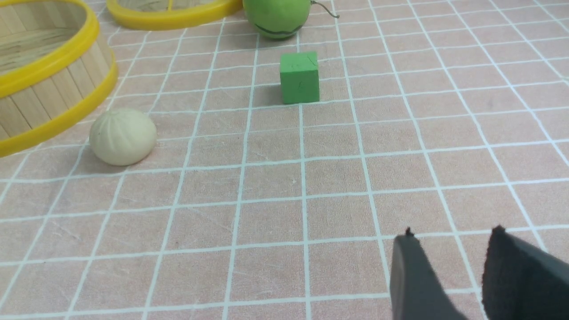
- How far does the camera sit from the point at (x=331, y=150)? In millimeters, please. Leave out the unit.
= 329
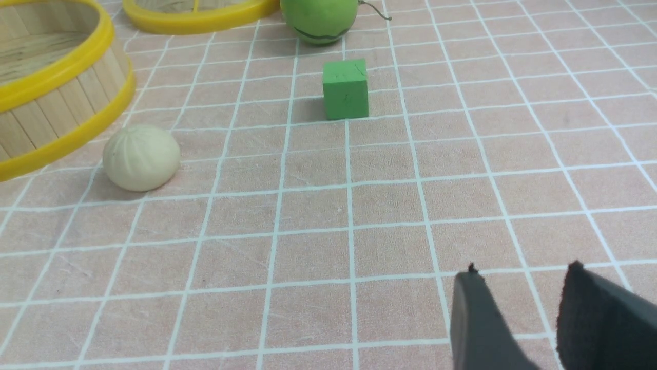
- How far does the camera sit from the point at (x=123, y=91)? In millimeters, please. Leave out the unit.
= 420
